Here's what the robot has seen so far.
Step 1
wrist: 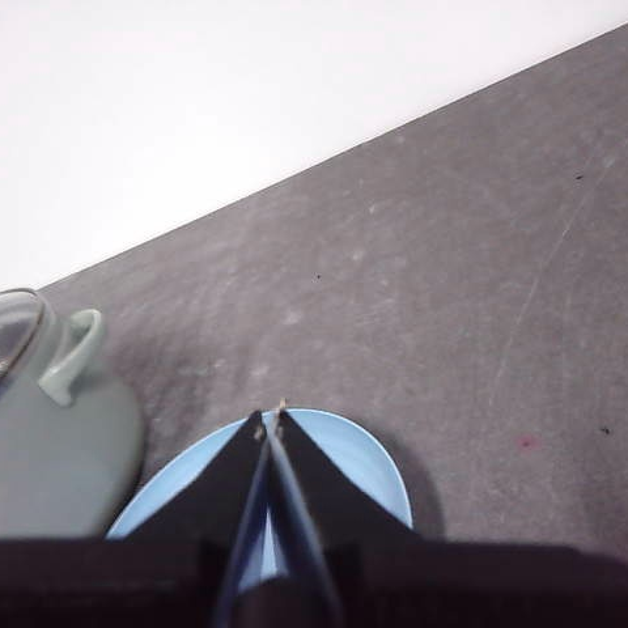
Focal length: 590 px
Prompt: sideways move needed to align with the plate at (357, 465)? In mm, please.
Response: Right: 51 millimetres.

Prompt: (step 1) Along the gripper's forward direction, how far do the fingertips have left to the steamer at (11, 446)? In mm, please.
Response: 174 millimetres.

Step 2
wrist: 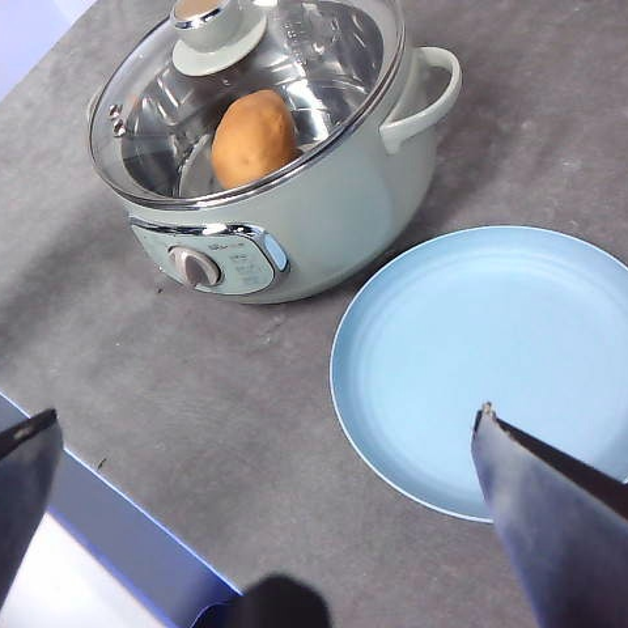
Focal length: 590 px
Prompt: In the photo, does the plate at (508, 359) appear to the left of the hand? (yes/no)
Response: No.

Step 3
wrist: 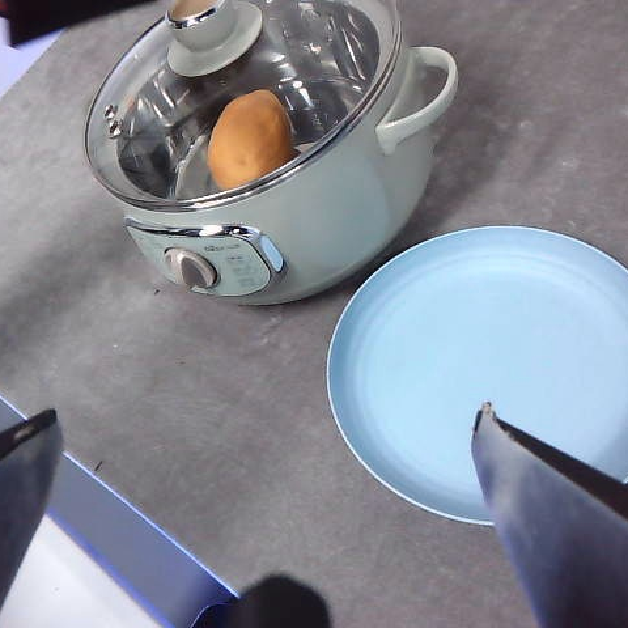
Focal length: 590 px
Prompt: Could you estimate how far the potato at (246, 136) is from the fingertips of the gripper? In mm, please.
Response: 338 millimetres.

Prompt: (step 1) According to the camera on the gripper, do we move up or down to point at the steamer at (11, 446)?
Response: Down.

